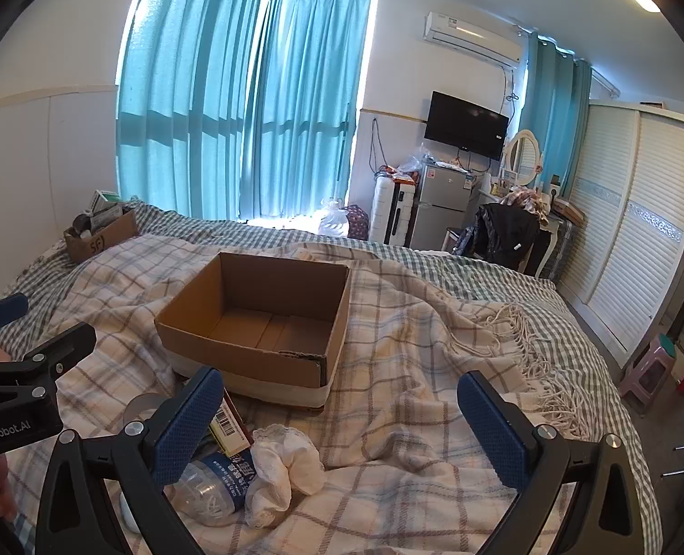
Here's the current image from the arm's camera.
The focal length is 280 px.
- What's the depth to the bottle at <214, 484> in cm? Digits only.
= 17.1
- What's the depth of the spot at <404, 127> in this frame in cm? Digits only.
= 208.3
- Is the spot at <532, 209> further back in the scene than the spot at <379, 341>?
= Yes
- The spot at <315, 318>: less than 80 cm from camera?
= Yes
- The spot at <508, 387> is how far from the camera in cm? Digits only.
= 30.2
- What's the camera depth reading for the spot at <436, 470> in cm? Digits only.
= 20.0
